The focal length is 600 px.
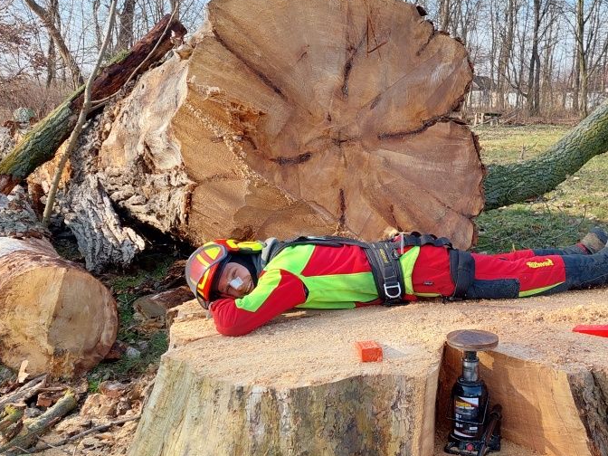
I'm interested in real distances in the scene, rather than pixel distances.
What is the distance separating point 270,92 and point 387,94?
0.78 m

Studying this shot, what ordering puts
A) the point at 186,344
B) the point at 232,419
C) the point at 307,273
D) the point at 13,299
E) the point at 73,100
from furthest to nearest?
the point at 73,100, the point at 13,299, the point at 307,273, the point at 186,344, the point at 232,419

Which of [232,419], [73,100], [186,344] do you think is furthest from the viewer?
[73,100]

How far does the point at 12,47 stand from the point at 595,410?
477 inches

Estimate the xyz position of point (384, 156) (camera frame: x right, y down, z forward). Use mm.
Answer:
(542, -475, 3986)

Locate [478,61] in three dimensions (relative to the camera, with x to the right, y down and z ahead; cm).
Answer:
(796, -757, 2708)

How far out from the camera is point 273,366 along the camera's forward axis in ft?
6.36

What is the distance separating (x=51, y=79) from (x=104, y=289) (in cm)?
1319

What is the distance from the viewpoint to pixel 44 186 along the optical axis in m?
6.19

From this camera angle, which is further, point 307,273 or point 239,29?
point 239,29

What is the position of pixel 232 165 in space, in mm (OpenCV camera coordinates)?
(-413, -369, 3670)

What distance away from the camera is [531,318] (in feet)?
7.76

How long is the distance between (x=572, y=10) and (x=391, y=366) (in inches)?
1113

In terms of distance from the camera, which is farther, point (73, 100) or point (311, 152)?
point (73, 100)

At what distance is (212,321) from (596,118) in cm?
500

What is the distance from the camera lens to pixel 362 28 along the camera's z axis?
3793 millimetres

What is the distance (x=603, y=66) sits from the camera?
2709cm

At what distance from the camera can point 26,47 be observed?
11.8 m

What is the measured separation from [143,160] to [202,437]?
2.55 metres

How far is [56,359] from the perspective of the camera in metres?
3.47

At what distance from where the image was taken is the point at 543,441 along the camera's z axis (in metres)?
1.87

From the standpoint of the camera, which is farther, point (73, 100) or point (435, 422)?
point (73, 100)

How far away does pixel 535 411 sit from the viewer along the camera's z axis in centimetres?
187
